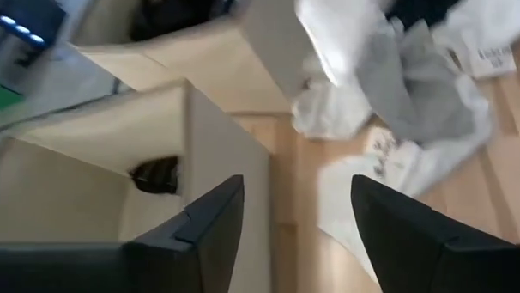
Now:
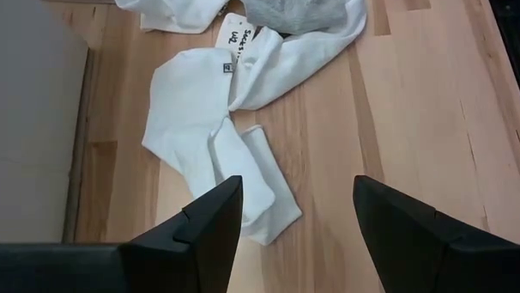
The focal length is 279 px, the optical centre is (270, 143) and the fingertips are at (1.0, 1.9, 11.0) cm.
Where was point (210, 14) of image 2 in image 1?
[356, 125]
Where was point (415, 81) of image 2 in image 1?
out of view
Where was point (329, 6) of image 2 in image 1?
[460, 121]
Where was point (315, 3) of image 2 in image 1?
[447, 120]
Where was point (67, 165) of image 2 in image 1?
[265, 238]
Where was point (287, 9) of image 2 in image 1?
[423, 125]
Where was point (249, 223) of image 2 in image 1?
out of view
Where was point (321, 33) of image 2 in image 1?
[454, 142]
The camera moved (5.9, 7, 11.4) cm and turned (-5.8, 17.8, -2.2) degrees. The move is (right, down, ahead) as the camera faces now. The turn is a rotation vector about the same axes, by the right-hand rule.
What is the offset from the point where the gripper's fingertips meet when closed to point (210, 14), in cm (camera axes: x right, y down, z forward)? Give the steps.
Match in image 1: (356, 125)
Lens distortion: small
Without the rotation = (356, 125) rotated by (5.8, -17.8, 2.2) degrees = (268, 99)
Disparity in y = 99 − 14 = 85 px
Pixels from centre = 99 − 143 = -44 px
Depth = (focal length × move down − pixels from centre × move ahead) / disparity = (279 × 7 − (-44) × 11.4) / 85 = (1953 − (-501.6)) / 85 = 2454.6 / 85 = 28.9 cm
Right of the camera = (x − centre x) × depth / focal length = (210 − 270) × 28.9 / 279 = -6.2 cm
Down from the camera = (y − centre y) × depth / focal length = (14 − 143) × 28.9 / 279 = -13.4 cm
Offset = (right, down, depth) − fingertips = (-6.2, -13.4, 28.9) − (1.0, 1.9, 11.0) = (-7.2, -15.3, 17.9) cm
Between the fingers? no
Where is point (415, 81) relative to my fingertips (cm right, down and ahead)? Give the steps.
Match in image 1: out of view, so can't triangulate
Depth ≈ 25.0 cm
Right of the camera = (x − centre x) × depth / focal length = (415 − 270) × 25.0 / 279 = 13.0 cm
Down from the camera = (y − centre y) × depth / focal length = (81 − 143) × 25.0 / 279 = -5.6 cm
Offset = (right, down, depth) − fingertips = (13.0, -5.6, 25.0) − (1.0, 1.9, 11.0) = (12.0, -7.5, 14.0) cm
Between the fingers? no
